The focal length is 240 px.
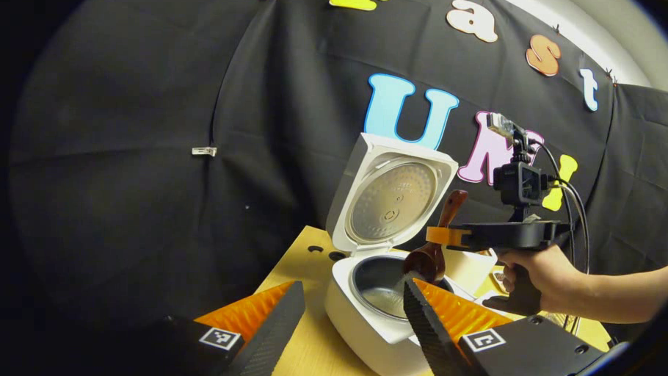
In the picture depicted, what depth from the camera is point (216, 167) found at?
0.791 metres

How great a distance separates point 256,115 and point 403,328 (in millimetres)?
809

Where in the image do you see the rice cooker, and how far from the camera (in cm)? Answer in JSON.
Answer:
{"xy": [373, 319], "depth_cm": 29.4}

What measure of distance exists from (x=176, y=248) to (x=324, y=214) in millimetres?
584

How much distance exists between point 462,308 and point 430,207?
41.3 centimetres

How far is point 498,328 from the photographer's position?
0.202ft

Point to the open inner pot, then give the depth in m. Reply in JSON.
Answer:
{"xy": [380, 283], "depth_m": 0.481}

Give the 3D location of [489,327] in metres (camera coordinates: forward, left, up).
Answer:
(0.069, -0.067, -0.072)

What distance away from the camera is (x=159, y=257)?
617 millimetres

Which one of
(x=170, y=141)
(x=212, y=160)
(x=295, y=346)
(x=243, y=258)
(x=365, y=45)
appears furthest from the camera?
(x=243, y=258)

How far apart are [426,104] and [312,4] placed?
2.053 feet

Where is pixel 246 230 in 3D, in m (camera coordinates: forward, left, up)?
(0.890, 0.355, -0.195)

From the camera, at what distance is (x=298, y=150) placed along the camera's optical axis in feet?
2.579

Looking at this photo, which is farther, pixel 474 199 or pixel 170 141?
pixel 474 199

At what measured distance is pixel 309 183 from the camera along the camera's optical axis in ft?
2.680

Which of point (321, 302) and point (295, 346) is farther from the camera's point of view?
point (321, 302)

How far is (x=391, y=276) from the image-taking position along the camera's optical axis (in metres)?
0.481

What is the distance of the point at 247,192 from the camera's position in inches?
33.17

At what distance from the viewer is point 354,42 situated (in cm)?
66.9
